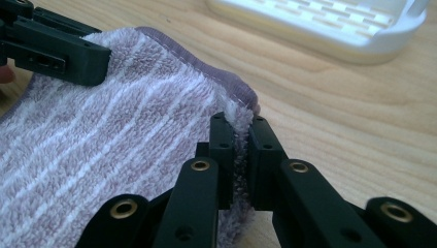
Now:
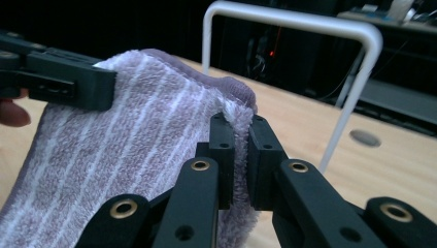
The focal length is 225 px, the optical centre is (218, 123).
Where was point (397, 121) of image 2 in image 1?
out of view
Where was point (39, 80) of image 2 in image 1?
moved
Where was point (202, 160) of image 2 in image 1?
on the gripper
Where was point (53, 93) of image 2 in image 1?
moved
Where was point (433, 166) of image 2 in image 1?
out of view
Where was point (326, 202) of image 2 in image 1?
on the gripper
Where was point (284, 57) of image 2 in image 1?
out of view
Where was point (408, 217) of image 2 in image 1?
on the gripper
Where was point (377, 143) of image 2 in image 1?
out of view
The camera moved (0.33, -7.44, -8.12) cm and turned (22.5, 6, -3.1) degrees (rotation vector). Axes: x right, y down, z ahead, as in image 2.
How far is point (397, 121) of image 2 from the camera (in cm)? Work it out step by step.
Same point in image 1: out of view, so can't triangulate
Depth by eye ≈ 171.7 cm
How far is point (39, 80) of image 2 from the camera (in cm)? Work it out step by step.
Same point in image 1: it moved, so can't triangulate
Depth by eye ≈ 10.8 cm
